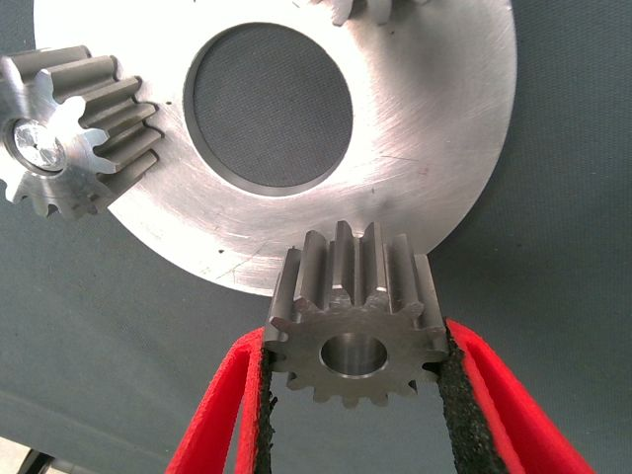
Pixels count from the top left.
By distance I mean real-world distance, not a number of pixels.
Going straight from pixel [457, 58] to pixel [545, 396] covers 157 mm.
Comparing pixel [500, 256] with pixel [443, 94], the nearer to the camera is pixel [443, 94].
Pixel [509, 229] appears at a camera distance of 132 mm.
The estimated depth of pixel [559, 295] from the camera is 145 mm.
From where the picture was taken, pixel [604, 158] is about 116 mm away.
